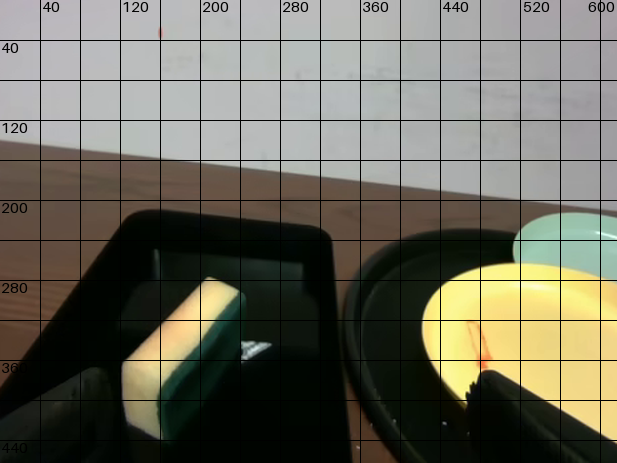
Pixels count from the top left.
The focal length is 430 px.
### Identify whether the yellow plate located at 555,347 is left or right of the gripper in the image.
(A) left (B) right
B

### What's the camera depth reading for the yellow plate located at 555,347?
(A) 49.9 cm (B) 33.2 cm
B

